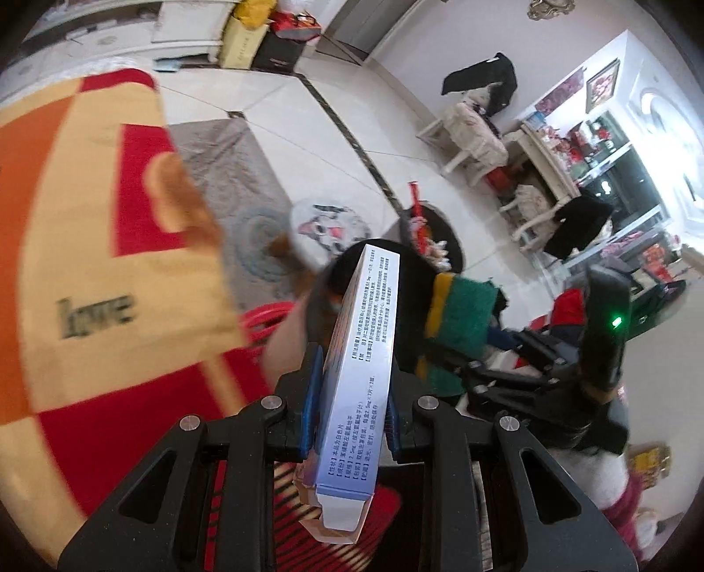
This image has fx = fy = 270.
<question>I need to know: is the flat white-and-blue medicine box at pixel <359, 379> nearer the camera than point <257, 252> is? (yes/no)</question>
<answer>Yes.</answer>
<question>How far apart are point <257, 252> and the flat white-and-blue medicine box at pixel <359, 379> in real space, point to point in millimeters? A rough figure will do.</question>
<answer>The Euclidean distance from point <257, 252> to the flat white-and-blue medicine box at pixel <359, 379> measures 713 millimetres.</answer>
<question>From where this photo was taken, how far away is point <188, 218> in millimeters? A rough figure will do.</question>
<answer>Point <188, 218> is at a depth of 170 millimetres.</answer>
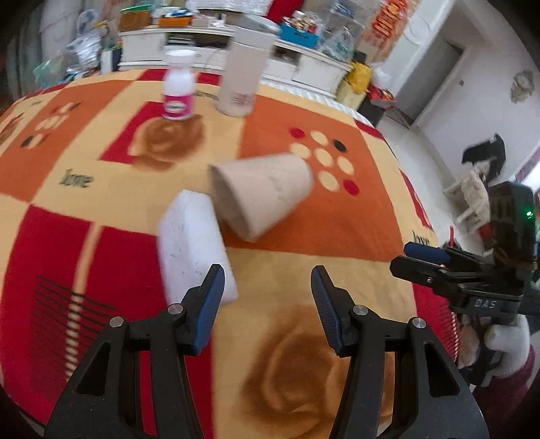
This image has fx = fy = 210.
<question>I need to know: is the beige paper cup at pixel <262, 192> nearer the camera than the tall white canister at pixel <245, 77> is? (yes/no)</question>
<answer>Yes.</answer>
<question>How far apart are the beige paper cup at pixel <262, 192> and the tall white canister at pixel <245, 77> in real space, point to point in millimeters? A rough figure will do.</question>
<answer>The Euclidean distance from the beige paper cup at pixel <262, 192> to the tall white canister at pixel <245, 77> measures 211 millimetres.</answer>
<question>From where this photo was taken, how far away is the blanket at pixel <303, 354> in millimeters? A rough figure will do.</question>
<answer>The blanket at pixel <303, 354> is at a depth of 156 millimetres.</answer>
